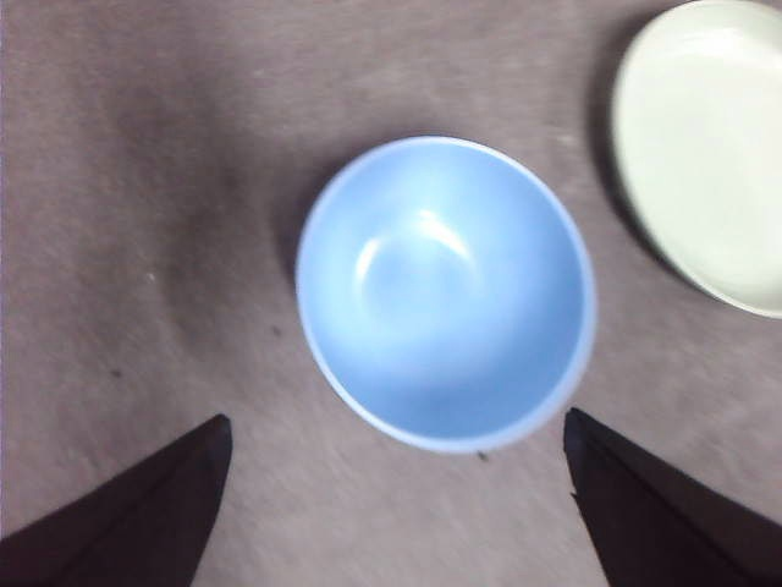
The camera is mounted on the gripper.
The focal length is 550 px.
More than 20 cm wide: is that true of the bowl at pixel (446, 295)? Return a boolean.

False

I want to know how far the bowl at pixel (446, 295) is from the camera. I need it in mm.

Depth: 294 mm.

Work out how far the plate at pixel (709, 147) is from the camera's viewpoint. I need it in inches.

I'd say 14 in.

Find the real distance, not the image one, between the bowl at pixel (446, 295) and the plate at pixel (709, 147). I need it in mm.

approx 204 mm

